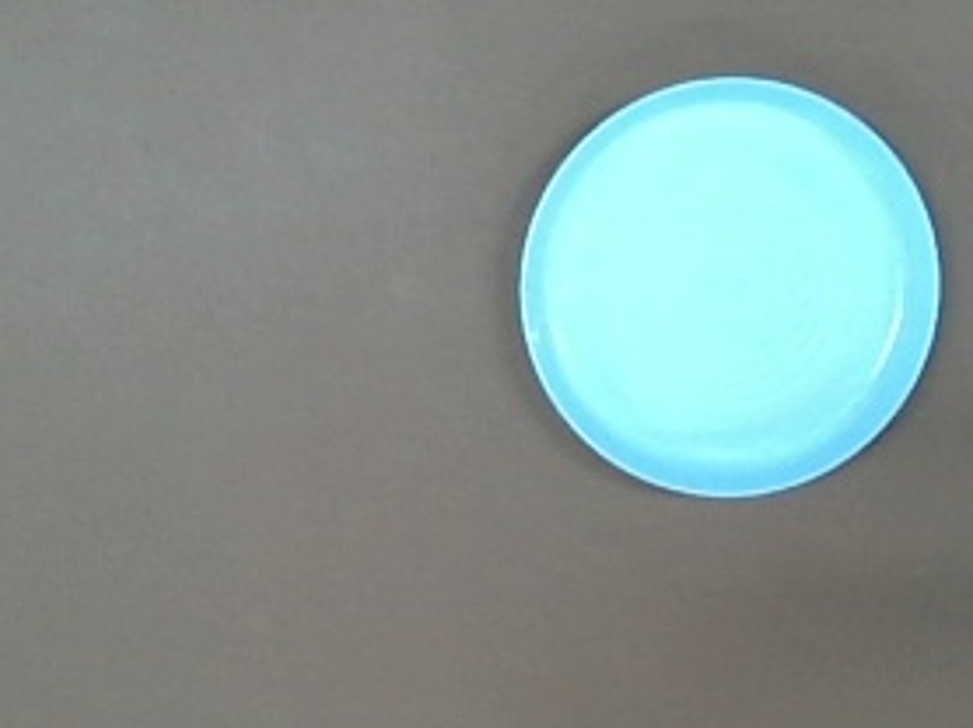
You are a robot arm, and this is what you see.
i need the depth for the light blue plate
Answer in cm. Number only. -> 61.6
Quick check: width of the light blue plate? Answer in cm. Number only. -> 18.6
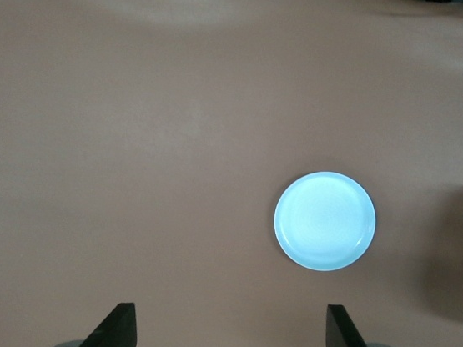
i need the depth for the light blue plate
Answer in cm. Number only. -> 61.4
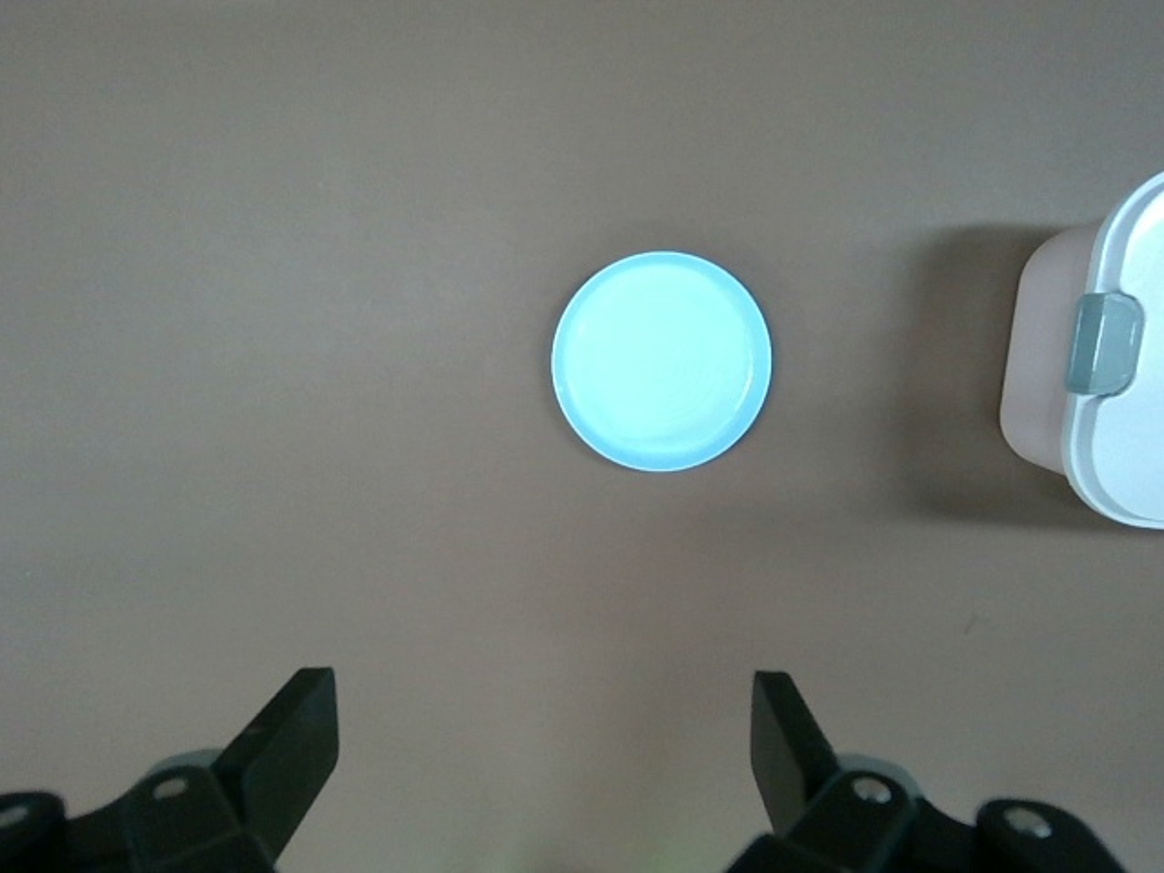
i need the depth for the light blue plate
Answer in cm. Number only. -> 61.2
